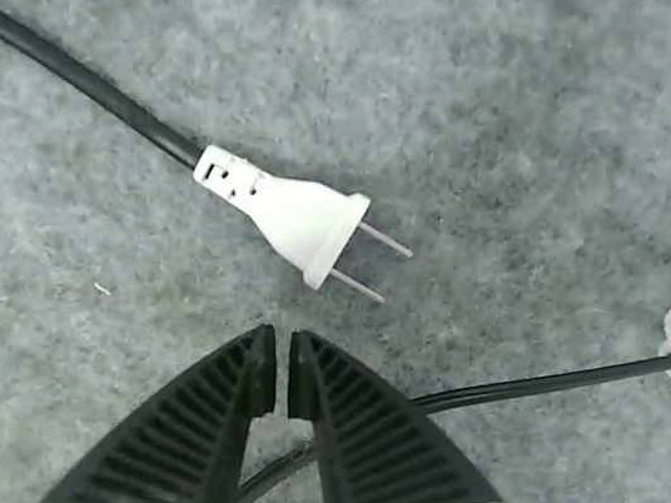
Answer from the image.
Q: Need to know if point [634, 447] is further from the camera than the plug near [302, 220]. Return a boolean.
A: True
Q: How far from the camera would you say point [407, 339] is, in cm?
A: 14.5 centimeters.
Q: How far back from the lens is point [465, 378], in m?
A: 0.147 meters.
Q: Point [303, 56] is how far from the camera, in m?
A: 0.136 meters.
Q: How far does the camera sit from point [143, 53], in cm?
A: 13.2 centimeters.
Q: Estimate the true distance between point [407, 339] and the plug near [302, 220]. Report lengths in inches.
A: 1.7 inches.
